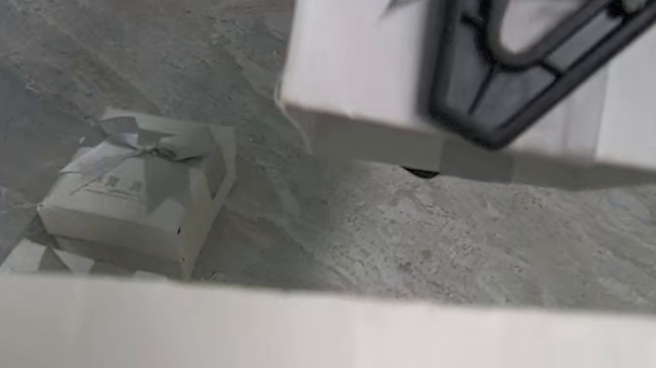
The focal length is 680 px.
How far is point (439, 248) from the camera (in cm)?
33.8
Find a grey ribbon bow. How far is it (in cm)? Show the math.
Pixel: (174, 158)
Edges: (80, 154), (220, 175)
Size in pixels = sqrt((220 - 80)**2 + (175 - 154)**2) = 142 px
Physical size ~ 7.1 cm
Distance from the camera = focal length * physical size / size in pixels = 680 * 7.1 / 142 = 34.0 cm
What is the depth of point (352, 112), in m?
0.115
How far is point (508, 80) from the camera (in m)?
0.112
